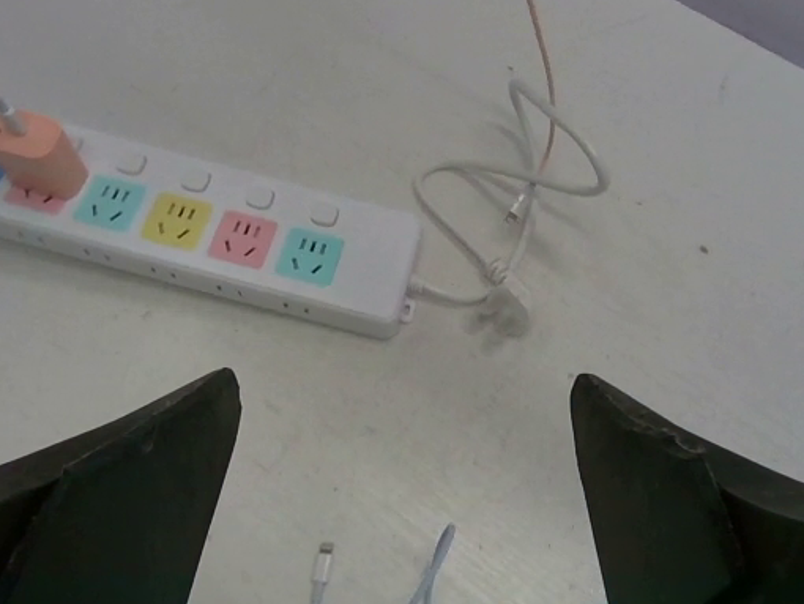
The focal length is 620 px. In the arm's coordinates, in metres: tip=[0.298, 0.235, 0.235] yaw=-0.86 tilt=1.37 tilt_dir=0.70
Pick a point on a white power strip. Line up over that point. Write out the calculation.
White power strip: at (248, 238)
Going straight down, the gripper lands at: (389, 532)
Gap right in the image ≈ -0.093 m
Gap up in the image ≈ 0.166 m
Image right, in the arm's axes = (cos(yaw), sin(yaw)) = (cos(-0.86), sin(-0.86)) = (0.652, -0.758)
Image up, in the arm's axes = (-sin(yaw), cos(yaw)) = (0.758, 0.652)
Move = gap right × image right + gap up × image up = -0.093 × (0.652, -0.758) + 0.166 × (0.758, 0.652) = (0.065, 0.179) m
Goal = tip + move = (0.298, 0.235) + (0.065, 0.179) = (0.363, 0.414) m
Distance to move = √(0.065² + 0.179²) = 0.190 m
Already lined up (within 0.02 m)? 0.190 ≥ 0.02, so no
